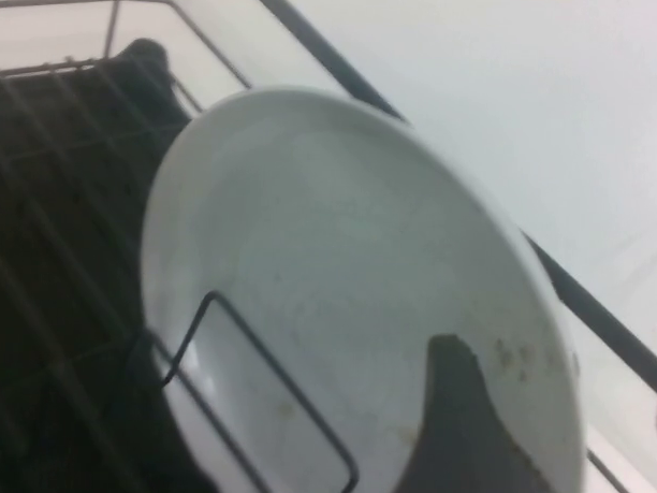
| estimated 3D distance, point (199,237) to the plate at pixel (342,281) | 6.7 centimetres. |
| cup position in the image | Not in view. |
